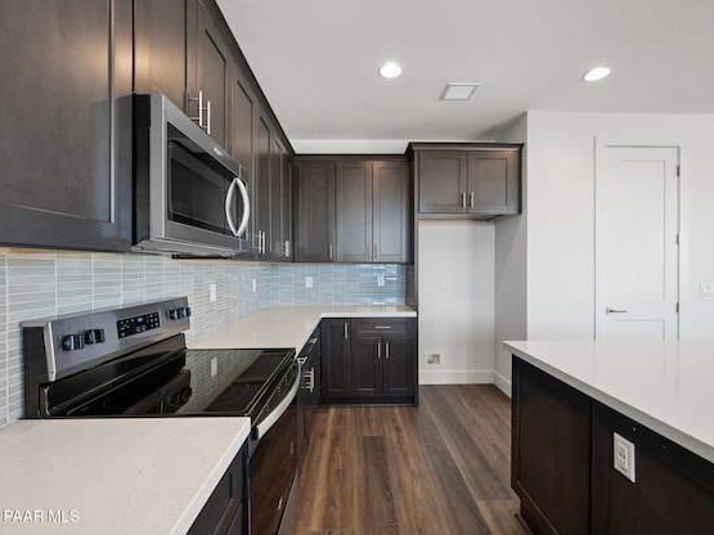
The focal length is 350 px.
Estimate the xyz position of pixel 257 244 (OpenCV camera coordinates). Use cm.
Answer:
(-60, -14, 214)

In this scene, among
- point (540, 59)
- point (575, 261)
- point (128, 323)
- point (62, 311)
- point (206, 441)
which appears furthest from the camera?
point (575, 261)

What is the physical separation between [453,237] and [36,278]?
3314 millimetres

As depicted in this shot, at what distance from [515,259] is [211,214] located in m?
2.71

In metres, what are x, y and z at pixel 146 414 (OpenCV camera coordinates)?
(-0.57, 0.40, 0.95)

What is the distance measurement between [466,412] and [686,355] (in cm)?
181

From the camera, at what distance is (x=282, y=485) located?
129 cm

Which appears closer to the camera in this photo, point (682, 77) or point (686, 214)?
point (682, 77)

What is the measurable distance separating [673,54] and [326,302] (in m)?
3.24

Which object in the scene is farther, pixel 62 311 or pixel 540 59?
pixel 540 59

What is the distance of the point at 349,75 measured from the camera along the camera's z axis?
2333 millimetres

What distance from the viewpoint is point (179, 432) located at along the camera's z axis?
85cm

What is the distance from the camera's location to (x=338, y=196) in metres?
3.42

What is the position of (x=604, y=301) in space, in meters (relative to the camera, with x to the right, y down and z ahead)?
(2.08, 0.29, 2.91)

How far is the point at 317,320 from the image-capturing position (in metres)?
2.69

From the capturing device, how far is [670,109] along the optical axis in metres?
2.85

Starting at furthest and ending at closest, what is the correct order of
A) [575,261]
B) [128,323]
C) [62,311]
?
[575,261], [128,323], [62,311]

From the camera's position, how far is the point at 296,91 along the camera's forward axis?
258cm

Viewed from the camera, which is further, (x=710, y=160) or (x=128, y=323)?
(x=710, y=160)

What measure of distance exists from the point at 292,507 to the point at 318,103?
104 inches

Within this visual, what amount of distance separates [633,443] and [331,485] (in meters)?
1.58

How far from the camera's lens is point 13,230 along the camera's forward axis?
0.58m

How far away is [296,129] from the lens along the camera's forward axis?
3.33m
